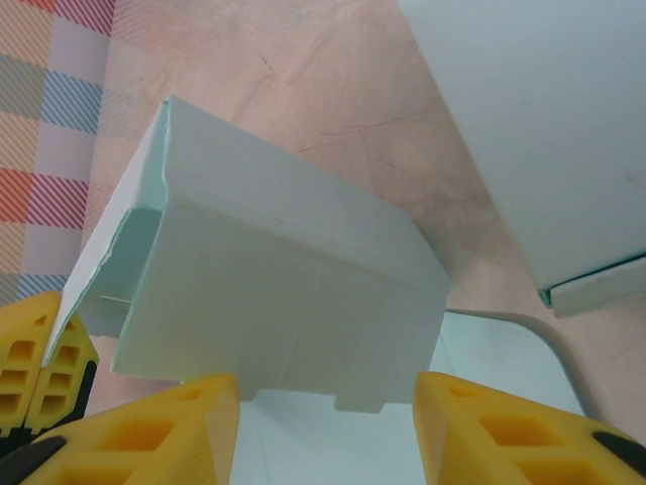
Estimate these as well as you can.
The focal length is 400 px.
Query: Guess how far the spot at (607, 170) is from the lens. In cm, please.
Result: That's 8.3cm.
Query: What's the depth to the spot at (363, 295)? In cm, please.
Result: Estimated at 10.6cm.
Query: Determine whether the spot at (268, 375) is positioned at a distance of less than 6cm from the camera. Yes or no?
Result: no
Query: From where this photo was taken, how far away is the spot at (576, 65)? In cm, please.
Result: The spot at (576, 65) sits about 8.9cm away.
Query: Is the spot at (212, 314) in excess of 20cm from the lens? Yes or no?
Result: no
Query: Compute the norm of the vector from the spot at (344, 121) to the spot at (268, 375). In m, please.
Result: Roughly 0.147m.
